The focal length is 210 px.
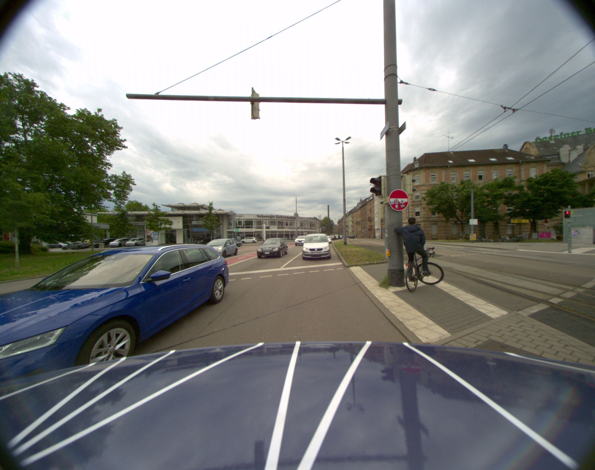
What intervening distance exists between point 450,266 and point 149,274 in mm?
11730

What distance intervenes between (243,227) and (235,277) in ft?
153

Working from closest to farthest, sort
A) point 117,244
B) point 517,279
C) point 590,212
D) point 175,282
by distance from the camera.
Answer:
point 175,282, point 517,279, point 590,212, point 117,244

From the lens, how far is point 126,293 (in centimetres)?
276

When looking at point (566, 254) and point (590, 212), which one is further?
point (590, 212)

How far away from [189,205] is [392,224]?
55.1 meters

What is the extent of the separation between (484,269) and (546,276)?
1901mm

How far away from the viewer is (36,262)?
16.3 meters

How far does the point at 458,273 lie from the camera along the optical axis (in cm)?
845

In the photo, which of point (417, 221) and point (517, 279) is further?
point (417, 221)

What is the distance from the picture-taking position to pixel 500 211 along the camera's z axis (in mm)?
42349

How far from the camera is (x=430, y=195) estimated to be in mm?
38780

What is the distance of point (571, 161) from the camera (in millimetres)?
49558

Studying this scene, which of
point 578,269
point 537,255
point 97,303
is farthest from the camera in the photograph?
point 537,255

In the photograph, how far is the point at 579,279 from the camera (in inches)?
268

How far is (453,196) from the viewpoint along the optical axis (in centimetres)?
3572

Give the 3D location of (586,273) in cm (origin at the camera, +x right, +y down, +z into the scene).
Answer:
(1106, 138, 802)

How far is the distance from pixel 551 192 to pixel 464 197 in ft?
41.6

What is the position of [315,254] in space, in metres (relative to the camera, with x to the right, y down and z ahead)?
(1.01, 1.05, 12.84)

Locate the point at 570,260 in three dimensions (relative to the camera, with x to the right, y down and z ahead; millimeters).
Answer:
(15178, 1269, 11686)

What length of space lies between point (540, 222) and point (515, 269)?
167 feet

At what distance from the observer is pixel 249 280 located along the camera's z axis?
26.4 feet
